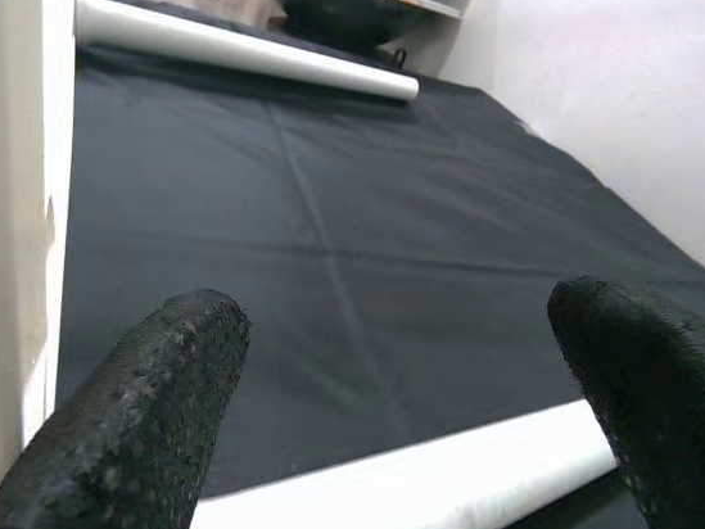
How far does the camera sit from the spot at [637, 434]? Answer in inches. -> 2.9 in
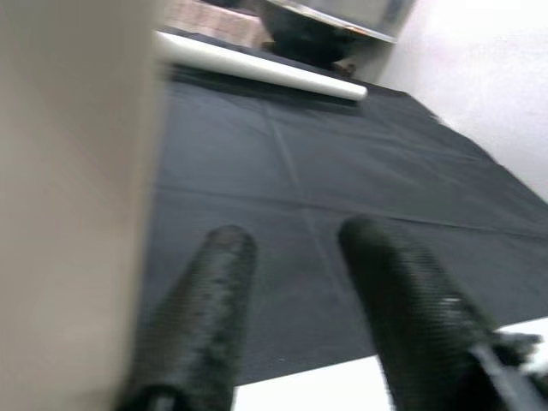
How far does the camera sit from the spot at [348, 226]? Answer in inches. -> 3.9 in
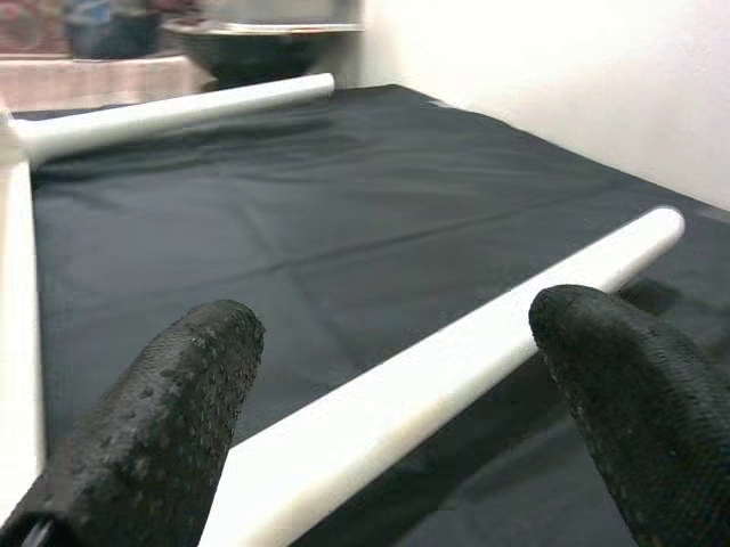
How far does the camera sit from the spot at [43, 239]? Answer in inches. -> 14.2 in
